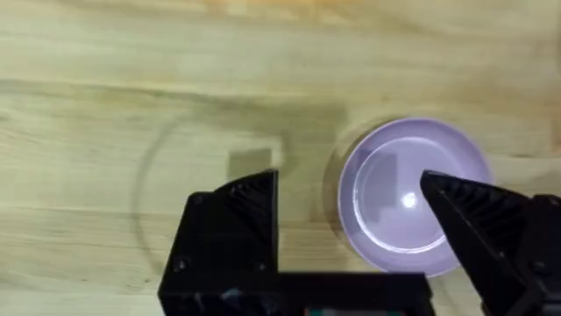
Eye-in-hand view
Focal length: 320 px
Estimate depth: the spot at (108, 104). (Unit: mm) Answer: 357 mm
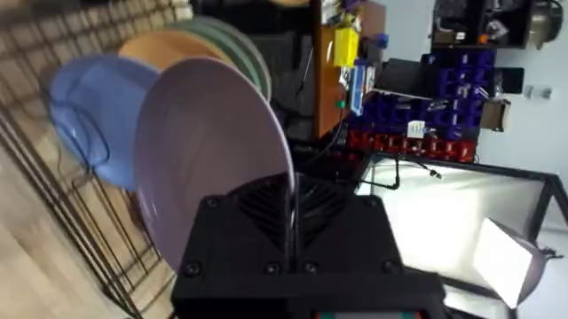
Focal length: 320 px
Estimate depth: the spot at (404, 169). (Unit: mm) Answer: 1289 mm
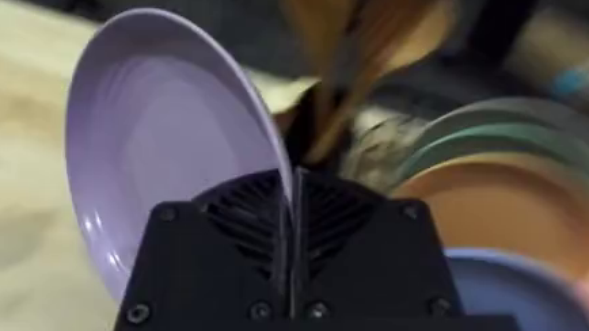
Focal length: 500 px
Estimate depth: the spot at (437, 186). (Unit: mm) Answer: 432 mm
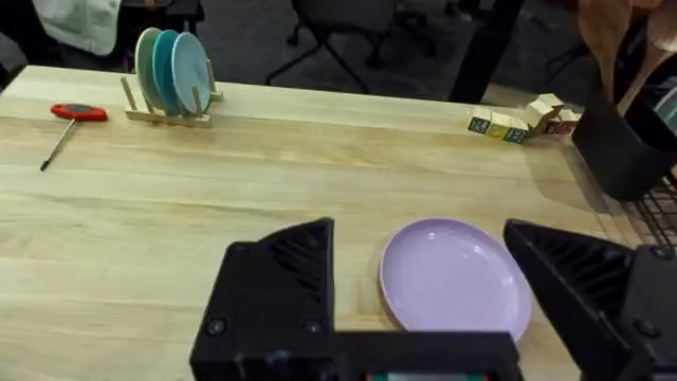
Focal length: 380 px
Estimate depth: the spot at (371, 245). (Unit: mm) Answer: 497 mm
